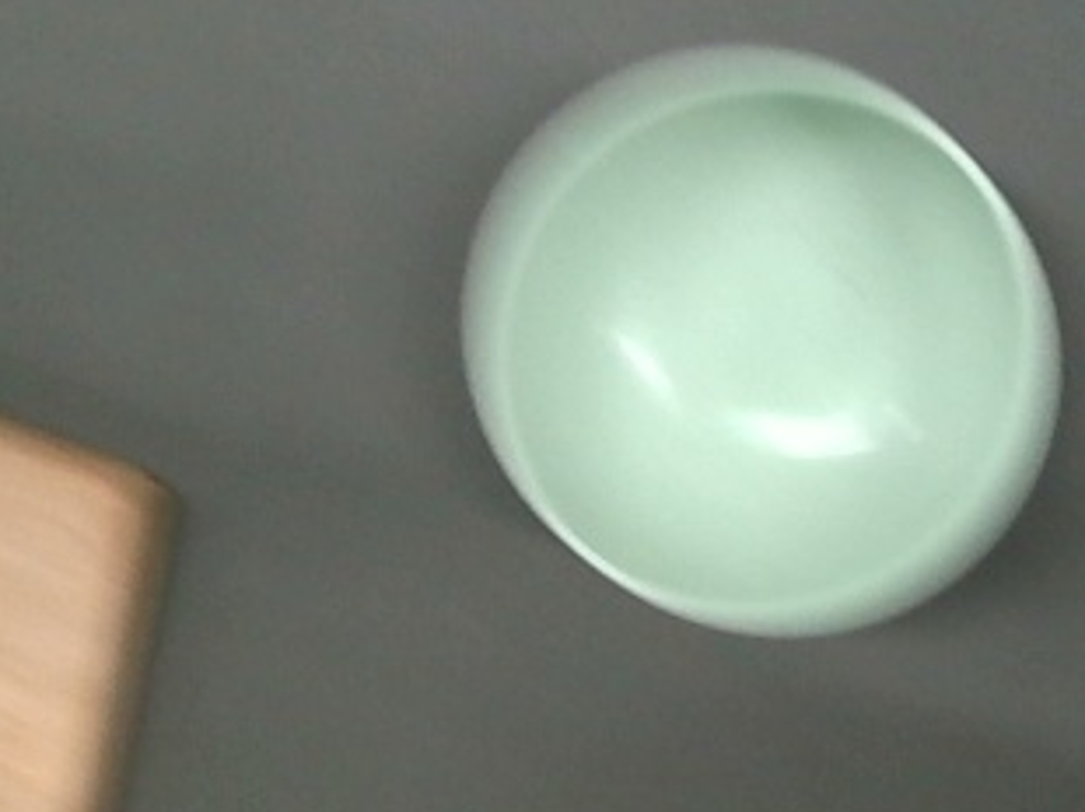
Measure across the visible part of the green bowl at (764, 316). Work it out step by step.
Real size ≈ 13.3 cm
Edges: (563, 539), (957, 145)
Size in pixels = sqrt((957 - 563)^2 + (539 - 145)^2) = 557 px
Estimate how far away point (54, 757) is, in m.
0.418
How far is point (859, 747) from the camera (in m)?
0.395
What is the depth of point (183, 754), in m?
0.427
